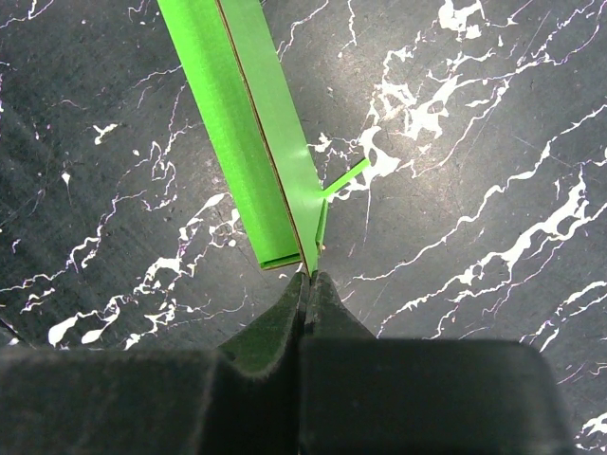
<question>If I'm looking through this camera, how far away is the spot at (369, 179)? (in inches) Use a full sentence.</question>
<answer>The z-distance from the camera to the spot at (369, 179) is 9.1 inches.</answer>
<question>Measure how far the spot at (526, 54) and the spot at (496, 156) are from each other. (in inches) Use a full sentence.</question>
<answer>Between the spot at (526, 54) and the spot at (496, 156), the distance is 2.2 inches.</answer>
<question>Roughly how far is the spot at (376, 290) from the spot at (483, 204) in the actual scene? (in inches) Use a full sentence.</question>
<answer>Taking depth into account, the spot at (376, 290) and the spot at (483, 204) are 3.2 inches apart.</answer>
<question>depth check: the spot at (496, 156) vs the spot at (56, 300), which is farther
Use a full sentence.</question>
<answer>Of the pair the spot at (496, 156) and the spot at (56, 300), the one farther out is the spot at (56, 300).</answer>
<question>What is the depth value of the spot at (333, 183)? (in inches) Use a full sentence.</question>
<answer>The camera is separated from the spot at (333, 183) by 9.1 inches.</answer>
